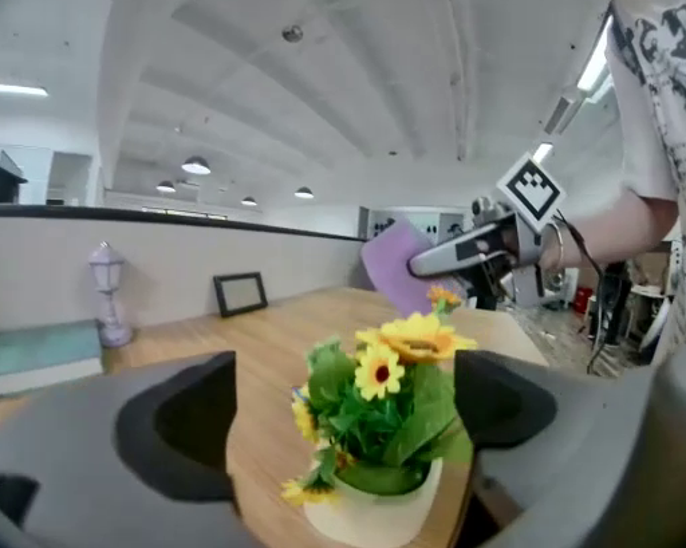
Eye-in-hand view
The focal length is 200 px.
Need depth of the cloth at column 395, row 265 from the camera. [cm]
23.0 cm.
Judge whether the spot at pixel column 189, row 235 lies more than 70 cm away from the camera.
No.
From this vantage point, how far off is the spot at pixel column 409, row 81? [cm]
226.1 cm.
